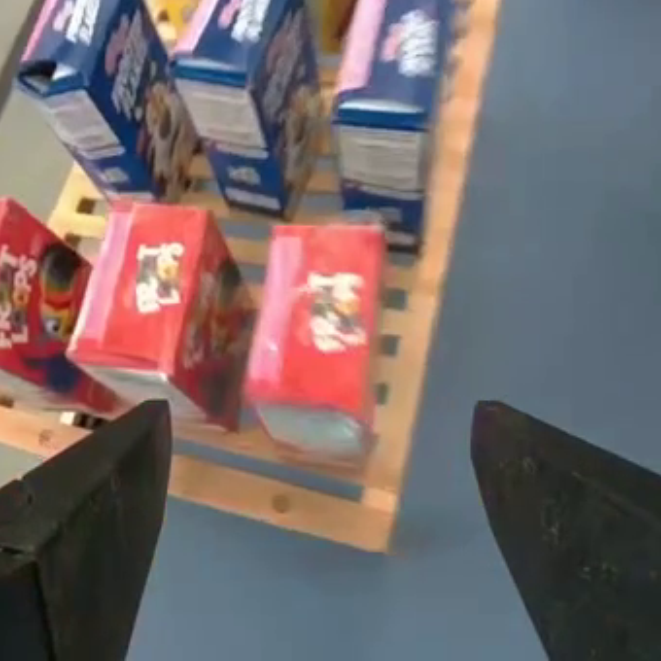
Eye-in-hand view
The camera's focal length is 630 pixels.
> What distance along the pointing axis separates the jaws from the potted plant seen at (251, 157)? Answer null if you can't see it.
null
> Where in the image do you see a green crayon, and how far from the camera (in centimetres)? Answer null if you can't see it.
null
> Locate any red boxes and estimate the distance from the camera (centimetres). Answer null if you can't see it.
(164, 321), 23.7 cm
